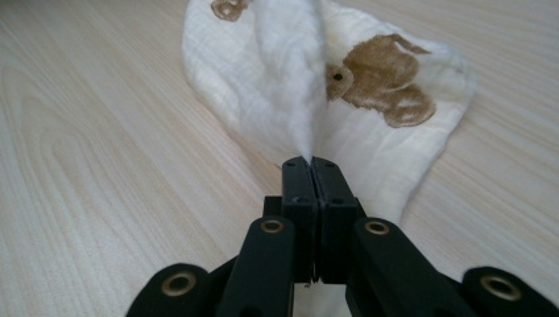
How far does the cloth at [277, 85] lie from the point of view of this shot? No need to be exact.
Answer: approx. 5 inches
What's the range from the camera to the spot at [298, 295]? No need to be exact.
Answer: approx. 5 inches
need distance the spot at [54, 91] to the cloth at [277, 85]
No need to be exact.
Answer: approx. 6 inches
